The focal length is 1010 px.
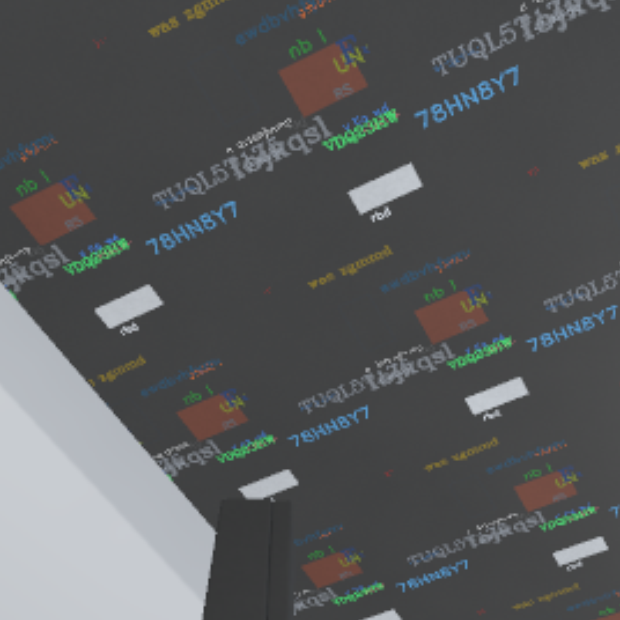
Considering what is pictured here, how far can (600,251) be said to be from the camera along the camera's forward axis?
0.182m

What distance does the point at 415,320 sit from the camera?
7.51 inches

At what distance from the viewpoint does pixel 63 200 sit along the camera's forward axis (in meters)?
0.176

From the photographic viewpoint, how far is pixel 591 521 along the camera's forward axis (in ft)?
0.729

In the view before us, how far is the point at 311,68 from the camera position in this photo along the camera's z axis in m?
0.163

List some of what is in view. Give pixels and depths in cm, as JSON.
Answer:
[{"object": "book", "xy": [473, 190], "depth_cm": 17.5}]

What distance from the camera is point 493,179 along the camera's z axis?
0.174 meters

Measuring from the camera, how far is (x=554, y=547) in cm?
22.7

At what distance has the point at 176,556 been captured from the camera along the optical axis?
0.814 ft
